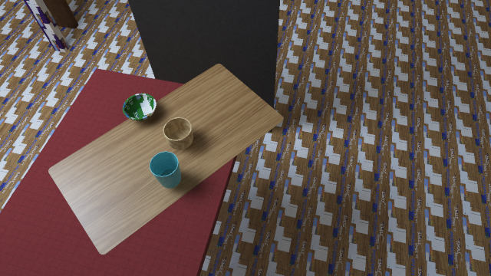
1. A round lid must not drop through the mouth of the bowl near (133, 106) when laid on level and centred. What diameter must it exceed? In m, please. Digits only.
0.088
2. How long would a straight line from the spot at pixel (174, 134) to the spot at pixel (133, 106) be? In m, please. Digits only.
0.164
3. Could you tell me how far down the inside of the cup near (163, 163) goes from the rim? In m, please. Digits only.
0.076
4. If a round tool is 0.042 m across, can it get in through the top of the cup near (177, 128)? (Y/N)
Y
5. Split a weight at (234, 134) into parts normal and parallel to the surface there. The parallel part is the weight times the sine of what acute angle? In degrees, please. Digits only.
0
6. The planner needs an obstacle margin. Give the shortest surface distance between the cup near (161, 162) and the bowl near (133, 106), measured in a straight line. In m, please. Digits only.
0.165
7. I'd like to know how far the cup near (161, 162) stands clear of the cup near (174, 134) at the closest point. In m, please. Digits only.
0.052
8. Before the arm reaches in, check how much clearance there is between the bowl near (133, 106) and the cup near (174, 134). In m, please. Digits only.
0.071
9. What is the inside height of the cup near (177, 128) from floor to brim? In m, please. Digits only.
0.051
